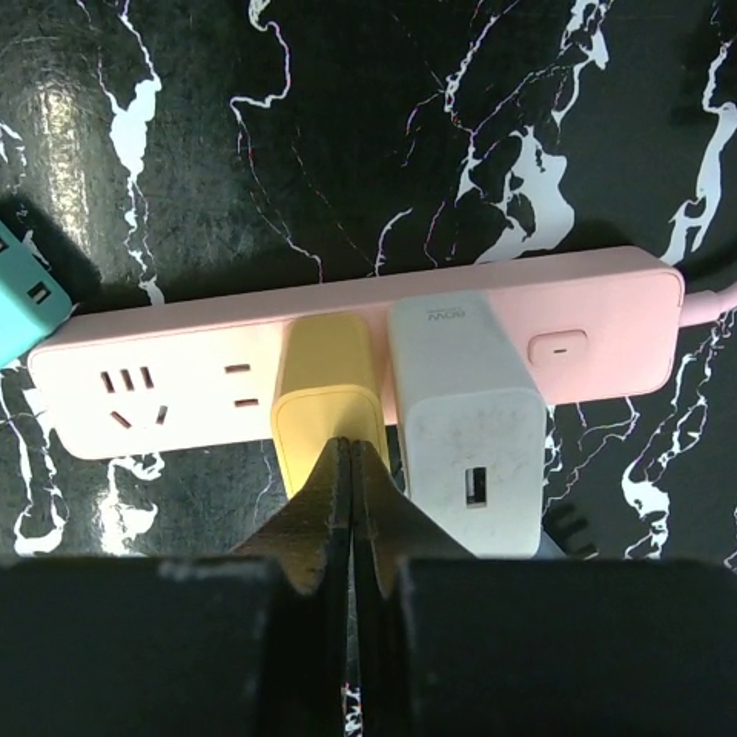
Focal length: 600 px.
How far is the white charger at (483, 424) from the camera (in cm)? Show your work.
Real span ≈ 3.2 cm
Edge pixels: (400, 434), (545, 418)
Span in pixels = √((545 − 400)² + (434 − 418)²) = 146 px
Depth = focal length × real span ÷ span in pixels = 600 × 3.2 ÷ 146 = 13.2 cm
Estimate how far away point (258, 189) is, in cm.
18.7
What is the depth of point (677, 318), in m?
0.183
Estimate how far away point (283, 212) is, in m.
0.191
